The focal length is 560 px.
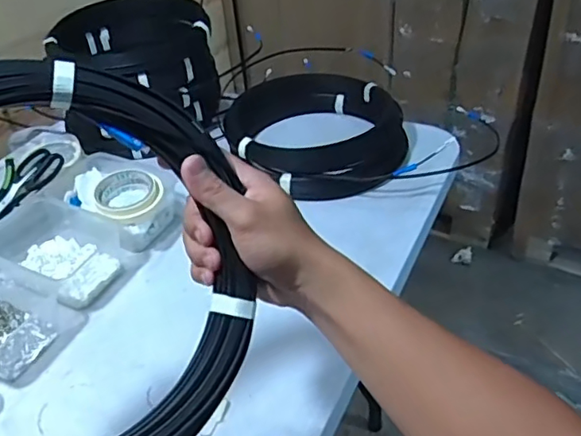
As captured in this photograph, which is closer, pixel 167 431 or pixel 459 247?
pixel 167 431

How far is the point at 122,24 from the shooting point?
3.433ft

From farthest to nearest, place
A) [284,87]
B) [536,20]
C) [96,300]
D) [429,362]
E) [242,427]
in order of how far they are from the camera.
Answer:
[536,20], [284,87], [96,300], [242,427], [429,362]

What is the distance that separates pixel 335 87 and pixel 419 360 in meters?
0.684

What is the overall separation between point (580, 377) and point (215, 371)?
1261 mm

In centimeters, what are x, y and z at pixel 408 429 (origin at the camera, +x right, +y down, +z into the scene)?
(8.0, 14.4, 38.6)

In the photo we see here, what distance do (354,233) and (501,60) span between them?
808mm

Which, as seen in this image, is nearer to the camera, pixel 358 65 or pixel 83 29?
pixel 83 29

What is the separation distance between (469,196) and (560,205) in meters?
0.236

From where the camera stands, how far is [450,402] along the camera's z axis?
0.368m

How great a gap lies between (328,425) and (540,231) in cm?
127.8

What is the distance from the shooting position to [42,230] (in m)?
0.802

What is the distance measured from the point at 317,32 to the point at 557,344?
1035mm

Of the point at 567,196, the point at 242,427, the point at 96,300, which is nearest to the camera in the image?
the point at 242,427

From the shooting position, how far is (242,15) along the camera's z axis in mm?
1655

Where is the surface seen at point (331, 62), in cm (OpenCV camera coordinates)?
(11.4, -43.1, 155.4)

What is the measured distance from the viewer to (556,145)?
1436mm

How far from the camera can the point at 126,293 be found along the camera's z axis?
72.0 cm

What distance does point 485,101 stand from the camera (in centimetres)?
145.7

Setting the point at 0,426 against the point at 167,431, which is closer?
the point at 167,431

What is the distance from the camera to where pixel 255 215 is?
0.377 m

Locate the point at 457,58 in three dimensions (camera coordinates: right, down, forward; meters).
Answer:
(0.418, -0.401, 1.428)

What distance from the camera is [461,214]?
5.610 ft
